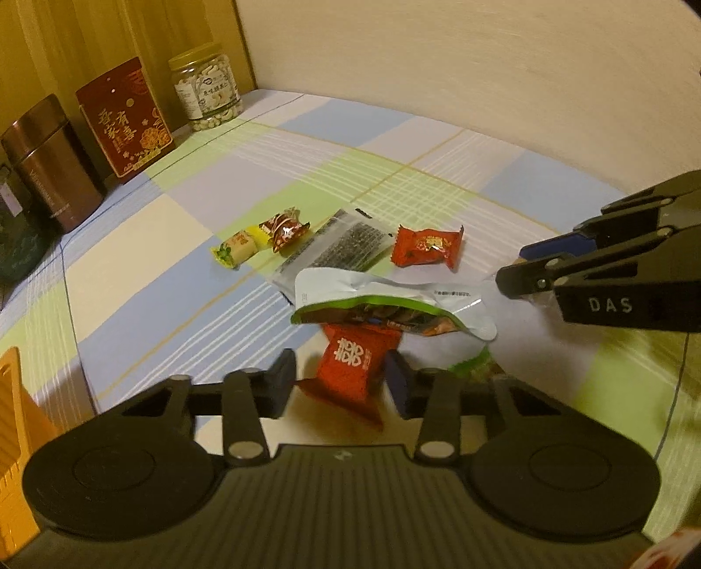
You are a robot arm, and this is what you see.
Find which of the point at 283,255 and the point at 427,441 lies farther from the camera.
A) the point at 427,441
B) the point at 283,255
B
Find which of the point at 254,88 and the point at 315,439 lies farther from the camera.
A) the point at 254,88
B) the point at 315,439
A
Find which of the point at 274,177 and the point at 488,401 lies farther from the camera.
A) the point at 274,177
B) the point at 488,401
A
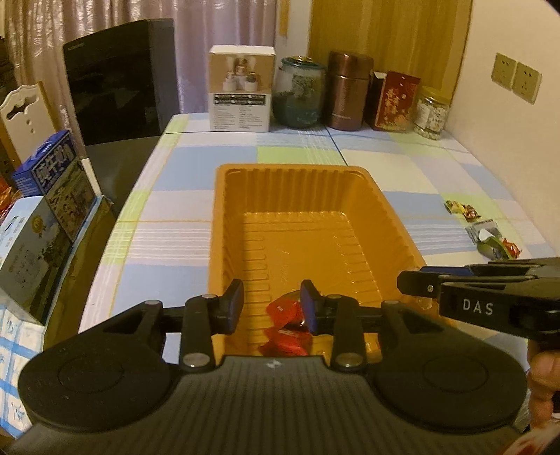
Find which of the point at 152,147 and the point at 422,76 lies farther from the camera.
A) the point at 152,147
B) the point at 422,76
A
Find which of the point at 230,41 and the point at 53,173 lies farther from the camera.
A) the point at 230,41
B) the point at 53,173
A
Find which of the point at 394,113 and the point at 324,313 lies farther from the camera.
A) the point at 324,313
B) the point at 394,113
B
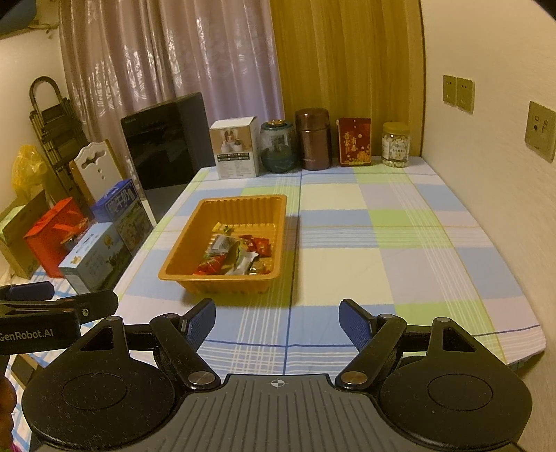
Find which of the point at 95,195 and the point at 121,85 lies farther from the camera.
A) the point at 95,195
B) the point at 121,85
B
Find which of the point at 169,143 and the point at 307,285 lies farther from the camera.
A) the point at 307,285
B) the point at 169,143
B
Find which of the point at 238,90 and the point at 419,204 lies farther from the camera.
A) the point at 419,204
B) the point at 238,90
B
